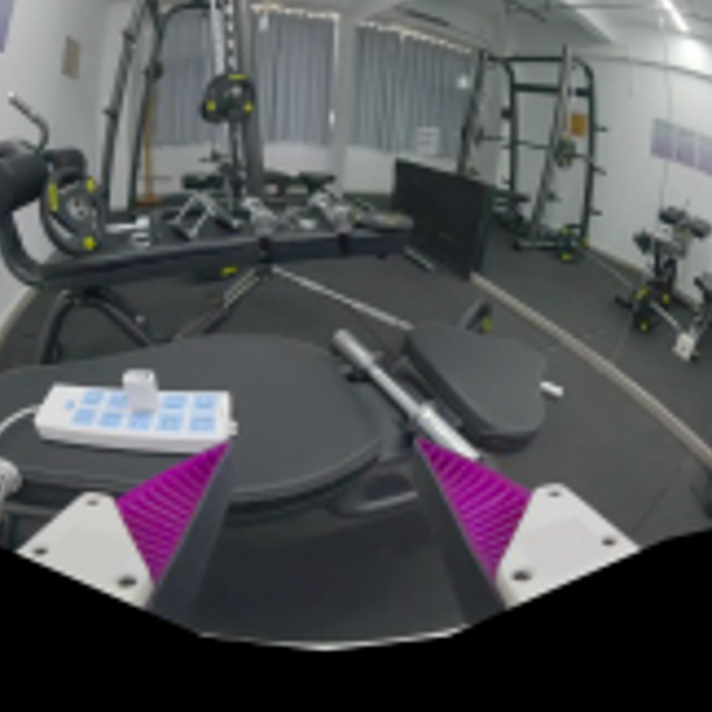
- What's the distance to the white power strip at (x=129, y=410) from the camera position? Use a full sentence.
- The z-distance from the camera to the white power strip at (x=129, y=410) is 0.46 m.
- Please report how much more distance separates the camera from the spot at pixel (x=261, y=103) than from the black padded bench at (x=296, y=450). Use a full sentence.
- The difference in camera distance, the spot at pixel (x=261, y=103) minus the black padded bench at (x=296, y=450), is 3.29 m.
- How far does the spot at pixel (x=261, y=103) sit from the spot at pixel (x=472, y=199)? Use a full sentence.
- The actual distance between the spot at pixel (x=472, y=199) and the spot at pixel (x=261, y=103) is close to 3.07 m.
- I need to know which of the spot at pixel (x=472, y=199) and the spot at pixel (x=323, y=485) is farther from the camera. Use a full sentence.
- Looking at the spot at pixel (x=472, y=199) and the spot at pixel (x=323, y=485), the one further back is the spot at pixel (x=472, y=199).
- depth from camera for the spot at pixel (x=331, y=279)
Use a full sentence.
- From the viewpoint of this photo, the spot at pixel (x=331, y=279) is 2.38 m away.
